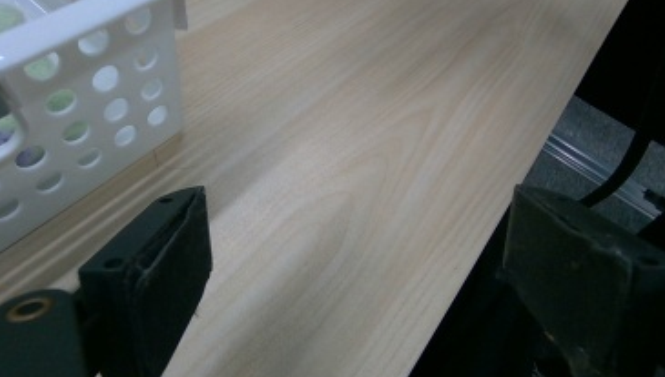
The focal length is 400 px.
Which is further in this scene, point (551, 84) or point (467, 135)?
point (551, 84)

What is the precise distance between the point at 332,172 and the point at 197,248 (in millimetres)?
107

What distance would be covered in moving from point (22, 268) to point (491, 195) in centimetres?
20.2

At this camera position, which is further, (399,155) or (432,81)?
(432,81)

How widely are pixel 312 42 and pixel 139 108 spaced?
12.2 cm

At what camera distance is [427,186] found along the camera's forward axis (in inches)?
7.71

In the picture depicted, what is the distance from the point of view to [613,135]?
1.286 m

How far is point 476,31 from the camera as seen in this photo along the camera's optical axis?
0.903 feet

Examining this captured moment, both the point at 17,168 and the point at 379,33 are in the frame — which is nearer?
the point at 17,168

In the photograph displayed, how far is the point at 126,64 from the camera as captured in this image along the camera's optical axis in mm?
126

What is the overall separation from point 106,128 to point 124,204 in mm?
35

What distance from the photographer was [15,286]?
0.135m

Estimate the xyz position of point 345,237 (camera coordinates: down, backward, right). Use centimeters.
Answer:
(2.1, -17.2, 0.5)

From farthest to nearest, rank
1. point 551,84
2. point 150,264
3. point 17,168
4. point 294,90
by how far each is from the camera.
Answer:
point 551,84 → point 294,90 → point 17,168 → point 150,264

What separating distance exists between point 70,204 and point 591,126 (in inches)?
59.04

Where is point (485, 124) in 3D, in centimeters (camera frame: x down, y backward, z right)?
(-3.7, -22.8, 8.8)

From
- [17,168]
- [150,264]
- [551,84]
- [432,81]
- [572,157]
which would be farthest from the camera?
[572,157]

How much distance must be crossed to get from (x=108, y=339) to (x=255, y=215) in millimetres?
105

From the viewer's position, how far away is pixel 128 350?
2.53 inches

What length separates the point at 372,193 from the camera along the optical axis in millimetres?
187

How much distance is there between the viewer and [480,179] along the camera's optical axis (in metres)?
0.206

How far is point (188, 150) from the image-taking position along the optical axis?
0.583 ft

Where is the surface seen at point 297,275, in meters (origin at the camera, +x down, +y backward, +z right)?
(0.035, -0.159, -0.014)
